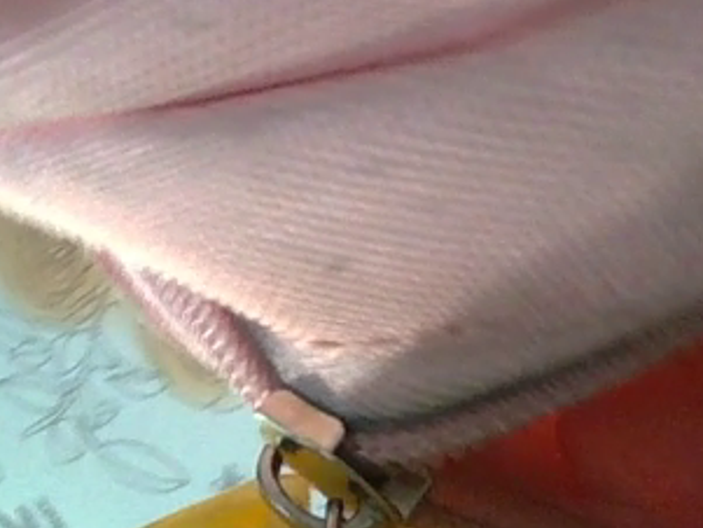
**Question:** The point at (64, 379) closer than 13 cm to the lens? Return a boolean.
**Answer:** False

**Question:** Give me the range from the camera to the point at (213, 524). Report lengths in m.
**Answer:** Around 0.081 m

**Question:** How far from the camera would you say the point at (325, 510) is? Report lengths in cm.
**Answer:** Around 7.6 cm

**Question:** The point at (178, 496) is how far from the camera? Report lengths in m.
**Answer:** Around 0.179 m

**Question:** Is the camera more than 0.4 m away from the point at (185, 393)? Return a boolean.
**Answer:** False

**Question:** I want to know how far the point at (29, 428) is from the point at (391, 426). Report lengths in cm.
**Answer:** Around 14.0 cm

